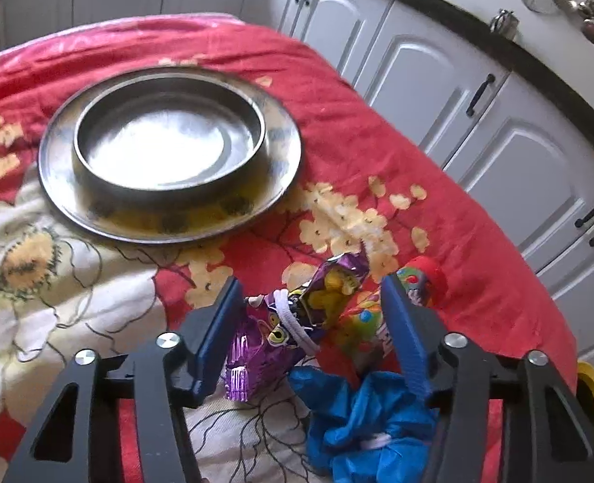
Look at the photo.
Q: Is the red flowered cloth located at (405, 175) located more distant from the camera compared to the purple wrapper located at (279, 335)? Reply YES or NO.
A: YES
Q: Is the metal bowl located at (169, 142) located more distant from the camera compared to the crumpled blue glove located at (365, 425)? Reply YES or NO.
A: YES
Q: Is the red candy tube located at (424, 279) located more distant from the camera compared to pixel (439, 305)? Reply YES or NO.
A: NO
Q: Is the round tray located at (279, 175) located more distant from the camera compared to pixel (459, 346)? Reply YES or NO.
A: YES
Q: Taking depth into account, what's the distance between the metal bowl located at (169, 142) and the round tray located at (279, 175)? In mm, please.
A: ~87 mm
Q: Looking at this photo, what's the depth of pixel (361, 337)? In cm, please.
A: Pixel (361, 337) sits about 13.0 cm away.
